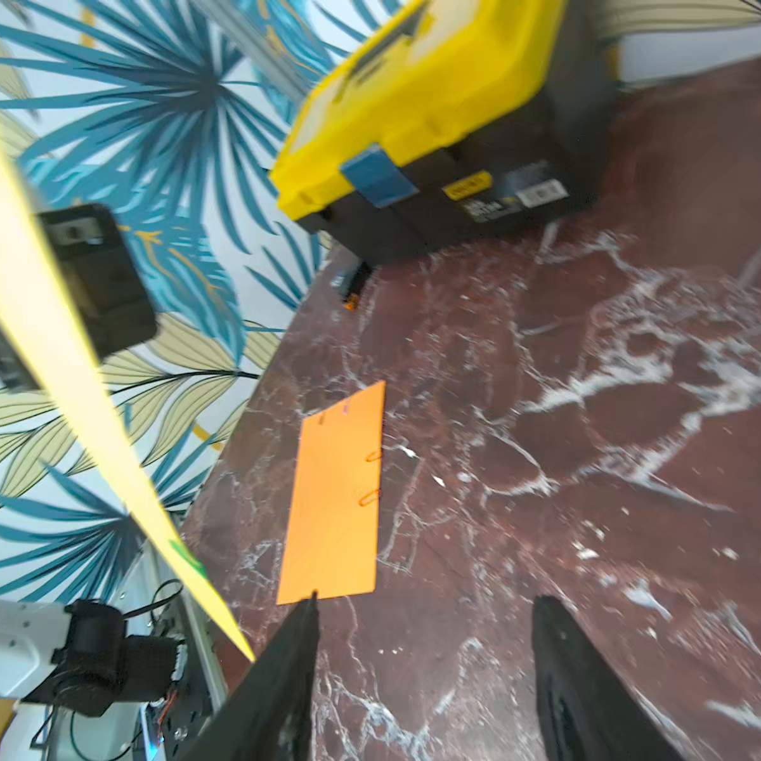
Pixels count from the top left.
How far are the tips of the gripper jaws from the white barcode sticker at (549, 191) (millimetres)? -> The white barcode sticker at (549, 191) is 375 millimetres away.
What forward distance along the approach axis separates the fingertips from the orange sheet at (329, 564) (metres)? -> Around 0.248 metres to go.
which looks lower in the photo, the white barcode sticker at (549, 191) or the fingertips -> In the photo, the fingertips appear lower than the white barcode sticker at (549, 191).
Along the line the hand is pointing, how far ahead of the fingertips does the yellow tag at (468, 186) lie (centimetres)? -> Still 37.8 centimetres.
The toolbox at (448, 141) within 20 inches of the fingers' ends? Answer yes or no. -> Yes.
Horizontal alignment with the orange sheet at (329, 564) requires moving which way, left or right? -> Confirmed: left.
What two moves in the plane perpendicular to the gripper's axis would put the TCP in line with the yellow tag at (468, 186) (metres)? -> To center the yellow tag at (468, 186) on the tool axis, the gripper moves 0.041 metres to the right and 0.056 metres up.
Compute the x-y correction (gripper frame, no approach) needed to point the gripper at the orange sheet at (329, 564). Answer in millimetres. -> To line the gripper up with the orange sheet at (329, 564) in its own frame, it should move 98 millimetres to the left and 269 millimetres down.
